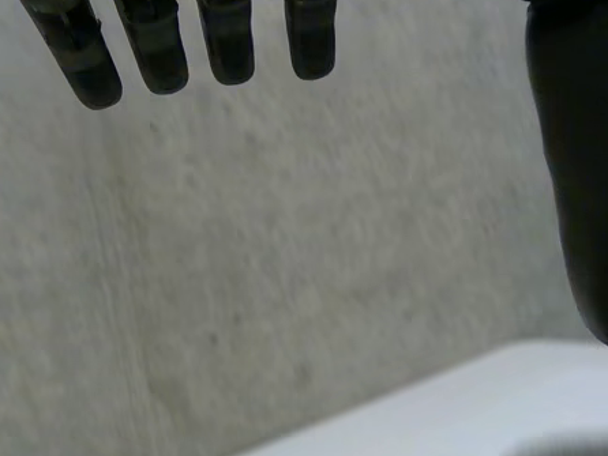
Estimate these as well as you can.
how far between the spot at (18, 433) and the spot at (473, 285)
Report lengths in mm. Return JSON.
Answer: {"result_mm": 691}
Tell which is farther away: the spot at (382, 157) or the spot at (117, 437). Return JSON.
Answer: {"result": "spot at (382, 157)"}
Depth estimate for the spot at (18, 433), please. Report lengths in mm. Return JSON.
Answer: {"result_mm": 562}
In this image, which is closer: the spot at (473, 285) or the spot at (194, 170)? Return JSON.
Answer: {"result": "spot at (194, 170)"}
Could you check if the spot at (322, 377) is closer to the camera than 2000 mm? Return JSON.
Answer: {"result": true}
Measure the spot at (115, 385) to the spot at (382, 157), straight line. Report lengths in mm. Return JSON.
Answer: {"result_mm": 502}
Please estimate how far the spot at (194, 170) lies from the spot at (117, 437). Report lengths in mm. Return JSON.
Answer: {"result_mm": 331}
